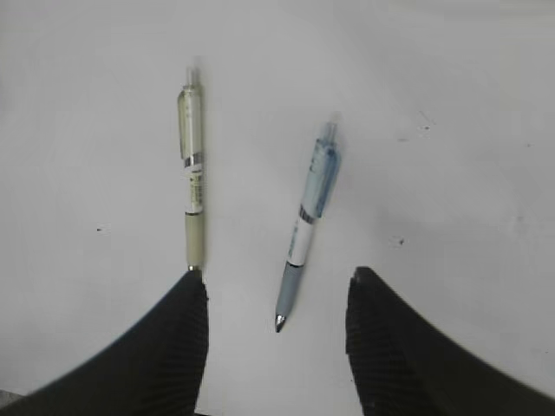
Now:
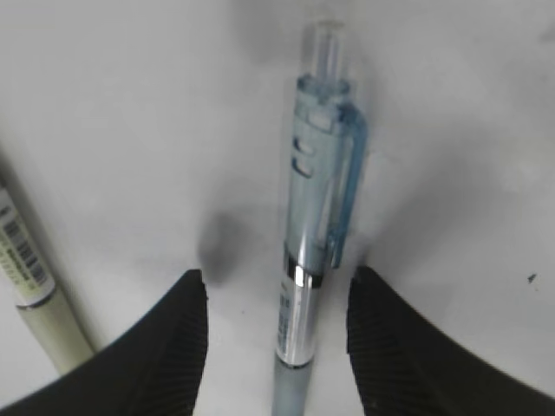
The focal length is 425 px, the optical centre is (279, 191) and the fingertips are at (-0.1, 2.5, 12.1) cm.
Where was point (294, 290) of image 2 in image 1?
[301, 220]
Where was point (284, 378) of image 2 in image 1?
[288, 273]
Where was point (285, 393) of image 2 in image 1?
[287, 282]
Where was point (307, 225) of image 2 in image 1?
[310, 192]
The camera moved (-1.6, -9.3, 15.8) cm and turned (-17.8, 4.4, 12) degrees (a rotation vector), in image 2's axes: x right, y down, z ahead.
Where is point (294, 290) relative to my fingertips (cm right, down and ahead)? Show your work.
Same point in image 1: (301, 220)
Lens distortion: small
With the camera's turn undone = (301, 220) rotated by (17.8, -4.4, -12) degrees = (260, 85)
Disparity in y = 85 - 290 = -205 px
Pixels from centre = 85 - 191 = -106 px
Depth = (focal length * move down - pixels from centre * move ahead) / disparity = (425 * (-9.3) - (-106) * 15.8) / (-205) = (-3952.5 - (-1674.8)) / (-205) = -2277.7 / (-205) = 11.1 cm
Right of the camera = (x - centre x) * depth / focal length = (294 - 279) * 11.1 / 425 = 0.4 cm
Down from the camera = (y - centre y) * depth / focal length = (290 - 191) * 11.1 / 425 = 2.6 cm
From the fingertips = (right, down, depth) - fingertips = (0.4, 2.6, 11.1) - (-0.1, 2.5, 12.1) = (0.5, 0.1, -1.0) cm
Would closing now pinch that exact spot? yes
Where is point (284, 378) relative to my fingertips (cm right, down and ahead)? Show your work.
Same point in image 1: (288, 273)
Lens distortion: small
With the camera's turn undone = (288, 273) rotated by (17.8, -4.4, -12) degrees = (258, 140)
Disparity in y = 140 - 378 = -238 px
Pixels from centre = 140 - 191 = -51 px
Depth = (focal length * move down - pixels from centre * move ahead) / disparity = (425 * (-9.3) - (-51) * 15.8) / (-238) = (-3952.5 - (-805.8)) / (-238) = -3146.7 / (-238) = 13.2 cm
Right of the camera = (x - centre x) * depth / focal length = (284 - 279) * 13.2 / 425 = 0.2 cm
Down from the camera = (y - centre y) * depth / focal length = (378 - 191) * 13.2 / 425 = 5.8 cm
From the fingertips = (right, down, depth) - fingertips = (0.2, 5.8, 13.2) - (-0.1, 2.5, 12.1) = (0.3, 3.3, 1.1) cm
Would closing now pinch that exact spot? no
